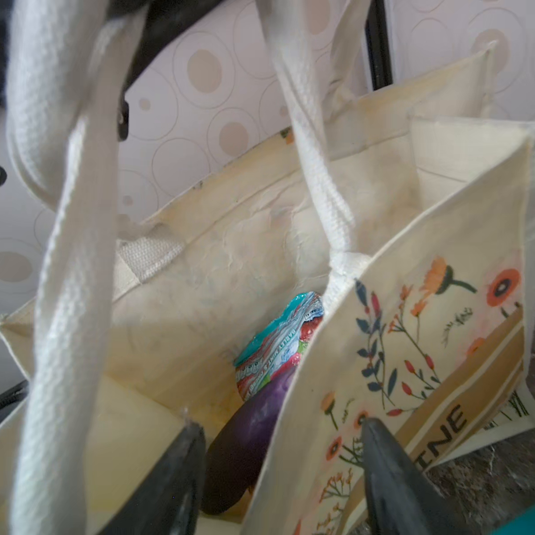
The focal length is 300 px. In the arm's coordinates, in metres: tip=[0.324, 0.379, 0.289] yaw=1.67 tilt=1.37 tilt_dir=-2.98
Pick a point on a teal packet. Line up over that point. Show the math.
Teal packet: at (280, 333)
Spot straight below the gripper: below the image
Gap right in the image: about -0.041 m
Gap up in the image: about 0.147 m
Image right, in the arm's axes = (cos(yaw), sin(yaw)) = (cos(1.67), sin(1.67)) = (-0.099, 0.995)
Image up, in the arm's axes = (-sin(yaw), cos(yaw)) = (-0.995, -0.099)
Move = gap right * image right + gap up * image up = -0.041 * (-0.099, 0.995) + 0.147 * (-0.995, -0.099) = (-0.142, -0.055) m
New position = tip + move = (0.324, 0.379) + (-0.142, -0.055) = (0.182, 0.324) m
Distance to move = sqrt((-0.142)^2 + (-0.055)^2) = 0.152 m
Lined up already (within 0.02 m)? 0.152 >= 0.02, so no
